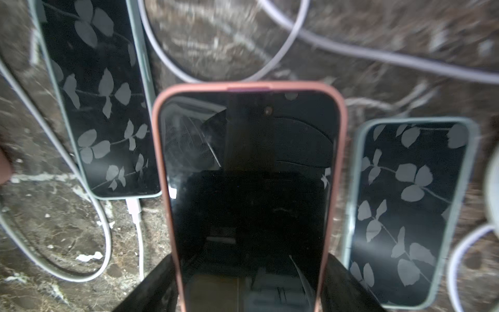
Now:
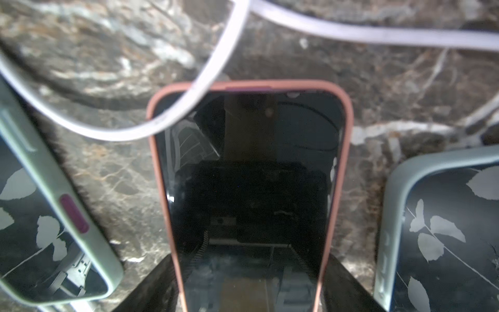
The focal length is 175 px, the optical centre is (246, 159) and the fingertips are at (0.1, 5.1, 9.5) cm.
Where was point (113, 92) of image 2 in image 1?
[203, 56]
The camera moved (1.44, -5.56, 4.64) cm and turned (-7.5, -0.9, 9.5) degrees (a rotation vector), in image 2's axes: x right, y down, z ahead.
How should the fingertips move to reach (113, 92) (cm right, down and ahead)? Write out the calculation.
In image 1: (203, 56)
Lens distortion: small
With the camera's turn undone = (203, 56) rotated by (7.5, 0.9, -9.5) degrees = (182, 33)
Parallax in x = 182 − 113 = 69 px
Pixels from centre = 182 − 246 = -64 px
Depth = (focal length × move right − pixels from centre × move ahead) ÷ parallax = (175 × 1.44 − (-64) × 4.64) ÷ 69 = (252 − (-296.96)) ÷ 69 = 548.96 ÷ 69 = 8.0 cm
Right of the camera ≈ -6.1 cm
Down from the camera ≈ -2.8 cm
From the fingertips = (right, down, depth) − fingertips = (-6.1, -2.8, 8.0) − (0.1, 5.1, 9.5) = (-6.2, -7.9, -1.5) cm
Would closing now pinch that exact spot? no
